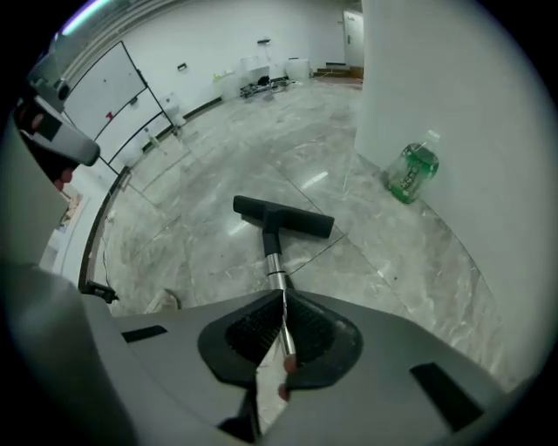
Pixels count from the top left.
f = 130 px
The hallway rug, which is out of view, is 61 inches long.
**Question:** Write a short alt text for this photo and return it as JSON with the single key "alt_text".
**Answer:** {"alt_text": "Wrist camera view of a gripper and a black T-shaped floor tool on a shiny tiled floor, with a green bottle by a white wall."}

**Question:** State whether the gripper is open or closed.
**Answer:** Closed around a handle

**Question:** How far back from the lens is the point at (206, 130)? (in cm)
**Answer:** Relative to the camera, the point at (206, 130) sits at a depth of 100.5 cm.

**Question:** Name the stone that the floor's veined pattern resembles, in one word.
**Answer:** Marble

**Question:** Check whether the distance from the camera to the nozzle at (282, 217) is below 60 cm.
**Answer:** yep

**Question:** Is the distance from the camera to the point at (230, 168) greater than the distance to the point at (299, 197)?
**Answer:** yep

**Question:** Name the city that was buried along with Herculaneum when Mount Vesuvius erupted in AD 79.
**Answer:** The city of Pompeii was buried along with Herculaneum.

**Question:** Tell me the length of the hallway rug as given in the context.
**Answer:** The hallway rug is 61 inches long.

